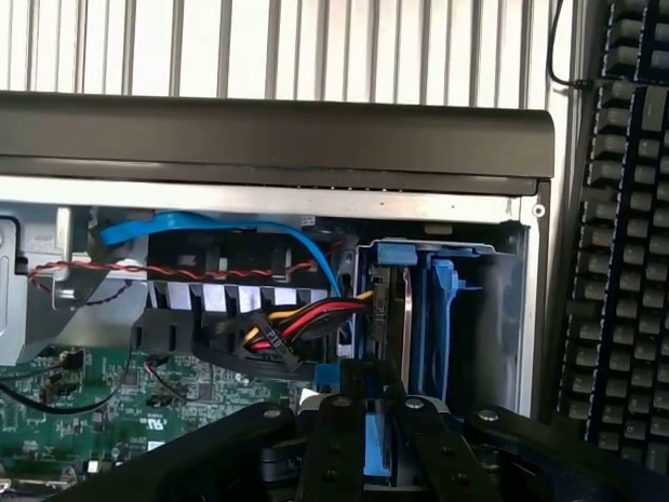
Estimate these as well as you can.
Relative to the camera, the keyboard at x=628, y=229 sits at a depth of 0.301m.
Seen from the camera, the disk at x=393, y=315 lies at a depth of 0.188m.
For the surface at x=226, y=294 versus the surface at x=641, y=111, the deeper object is the surface at x=641, y=111.
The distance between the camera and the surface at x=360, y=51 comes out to 0.346m.
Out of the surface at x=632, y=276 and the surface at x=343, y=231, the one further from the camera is the surface at x=632, y=276.
